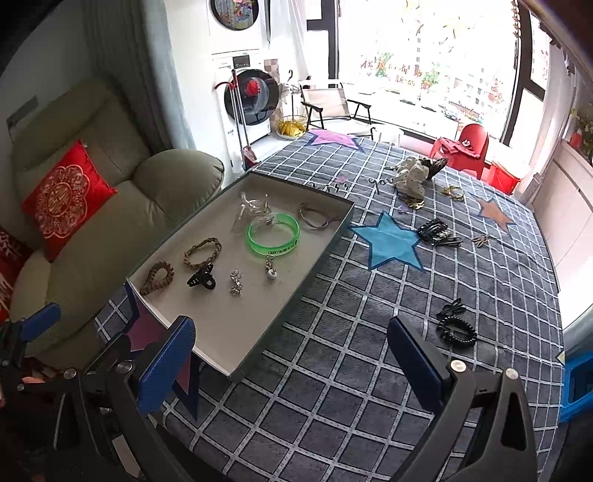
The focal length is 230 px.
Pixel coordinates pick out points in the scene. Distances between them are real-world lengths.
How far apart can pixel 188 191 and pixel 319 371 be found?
578mm

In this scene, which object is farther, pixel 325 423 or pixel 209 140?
pixel 209 140

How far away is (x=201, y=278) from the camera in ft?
0.900

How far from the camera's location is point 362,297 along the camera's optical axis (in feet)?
0.874

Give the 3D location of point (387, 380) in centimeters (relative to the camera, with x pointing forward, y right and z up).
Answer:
(19.8, 10.2, -13.4)

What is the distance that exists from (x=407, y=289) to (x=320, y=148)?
427 millimetres

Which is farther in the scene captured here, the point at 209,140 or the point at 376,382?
the point at 209,140

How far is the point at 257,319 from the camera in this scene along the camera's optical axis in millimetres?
254

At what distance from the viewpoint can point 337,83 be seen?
153.8cm

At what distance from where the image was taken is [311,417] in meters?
0.181

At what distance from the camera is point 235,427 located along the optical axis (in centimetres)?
17.4

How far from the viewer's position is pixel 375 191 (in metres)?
0.410

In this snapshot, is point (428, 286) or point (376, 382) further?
point (428, 286)

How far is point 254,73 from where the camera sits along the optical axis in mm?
1354

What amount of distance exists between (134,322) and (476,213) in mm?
657

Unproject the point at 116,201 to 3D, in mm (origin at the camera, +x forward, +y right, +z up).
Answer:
(617, -612, 185)

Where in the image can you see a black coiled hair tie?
(456, 330)

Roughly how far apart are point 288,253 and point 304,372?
0.526 ft
